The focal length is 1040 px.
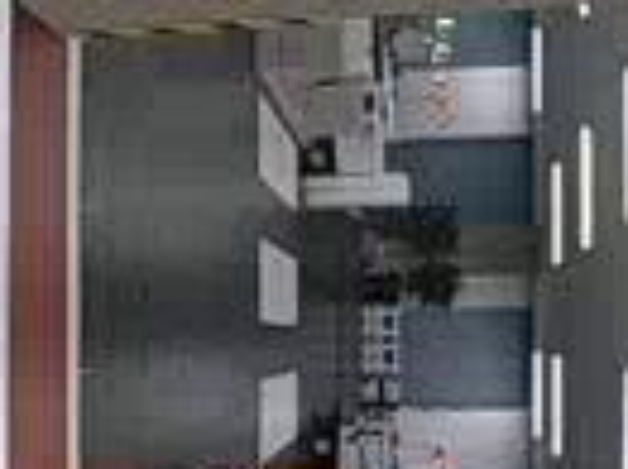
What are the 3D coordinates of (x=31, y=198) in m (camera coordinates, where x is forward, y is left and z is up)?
(2.822, 0.782, 0.100)

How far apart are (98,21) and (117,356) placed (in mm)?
1316

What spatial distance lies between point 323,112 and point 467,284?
317.2cm

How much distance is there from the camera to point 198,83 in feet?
16.704

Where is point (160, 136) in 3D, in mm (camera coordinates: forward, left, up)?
(4351, 649, 406)

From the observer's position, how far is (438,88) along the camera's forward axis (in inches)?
448.59

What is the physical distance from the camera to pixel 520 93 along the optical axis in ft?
37.051

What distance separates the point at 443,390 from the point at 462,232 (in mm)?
1696

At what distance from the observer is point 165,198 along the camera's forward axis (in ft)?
14.419

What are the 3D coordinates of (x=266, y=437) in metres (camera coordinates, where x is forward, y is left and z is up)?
(7.055, 0.340, -1.396)

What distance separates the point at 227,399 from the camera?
568.1 cm

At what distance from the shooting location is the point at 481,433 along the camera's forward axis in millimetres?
11185

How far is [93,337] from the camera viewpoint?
11.198 feet

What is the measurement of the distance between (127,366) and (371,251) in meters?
7.782

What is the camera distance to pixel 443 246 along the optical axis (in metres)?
11.356

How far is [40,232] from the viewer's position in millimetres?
2899

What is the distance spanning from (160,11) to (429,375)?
891.3 cm

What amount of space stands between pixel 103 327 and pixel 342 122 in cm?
584.0
